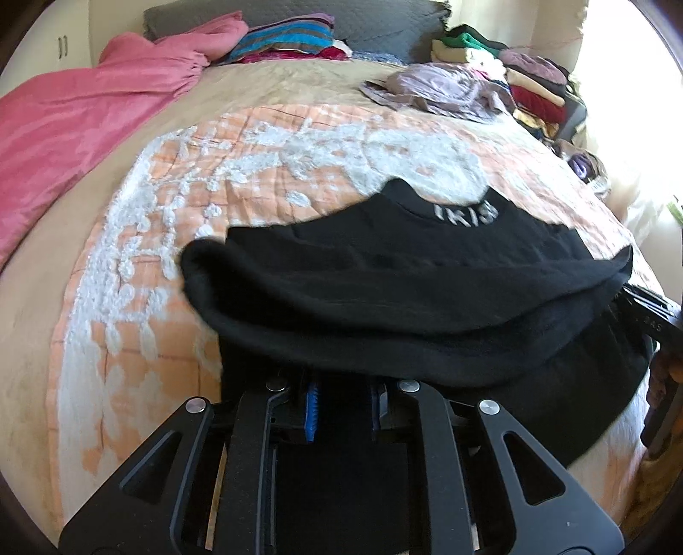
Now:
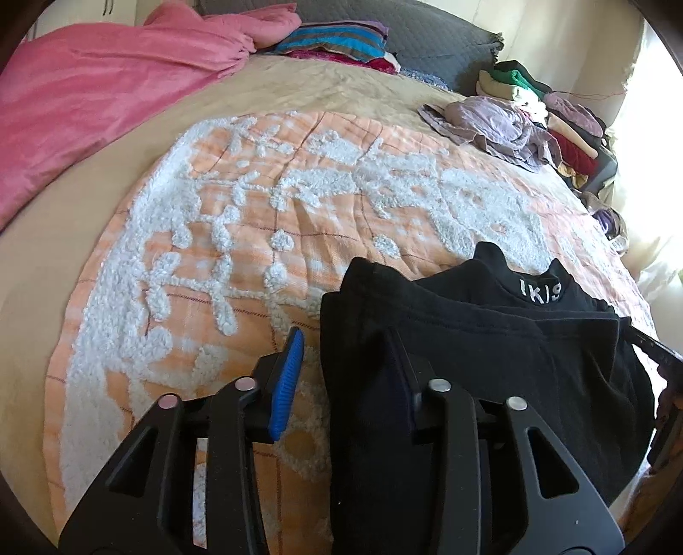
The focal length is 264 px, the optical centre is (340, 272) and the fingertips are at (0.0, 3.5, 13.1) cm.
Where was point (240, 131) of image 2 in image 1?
[185, 139]
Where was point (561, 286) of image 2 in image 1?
[496, 211]
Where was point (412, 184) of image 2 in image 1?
[333, 149]
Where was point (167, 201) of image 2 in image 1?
[133, 203]
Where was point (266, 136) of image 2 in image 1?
[207, 139]
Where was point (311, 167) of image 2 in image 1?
[244, 155]
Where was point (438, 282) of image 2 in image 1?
[336, 216]
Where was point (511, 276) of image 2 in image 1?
[423, 203]
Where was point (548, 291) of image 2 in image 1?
[475, 215]
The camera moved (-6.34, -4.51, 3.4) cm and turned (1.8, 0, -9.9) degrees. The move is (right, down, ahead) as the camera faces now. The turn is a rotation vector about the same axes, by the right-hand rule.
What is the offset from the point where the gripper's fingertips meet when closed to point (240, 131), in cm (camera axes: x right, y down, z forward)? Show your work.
Match in image 1: (185, 139)
Lens distortion: too large to triangulate
Depth by eye: about 24.4 cm
Right of the camera: about -11.0 cm
Down from the camera: about -15.4 cm
Offset = (right, down, depth) - fingertips = (-11.0, -15.4, 24.4) - (0.0, 3.5, 13.1) = (-11.0, -18.9, 11.3) cm
Is that point where the fingertips would close? no
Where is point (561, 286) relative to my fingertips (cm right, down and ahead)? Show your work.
Match in image 1: (496, 211)
Lens distortion: too large to triangulate
Depth by eye: about 20.3 cm
Right of the camera: about 23.0 cm
Down from the camera: about 1.5 cm
Offset = (right, down, depth) - fingertips = (23.0, 1.5, 20.3) - (0.0, 3.5, 13.1) = (23.0, -2.0, 7.2) cm
Is that point where the fingertips would close? no
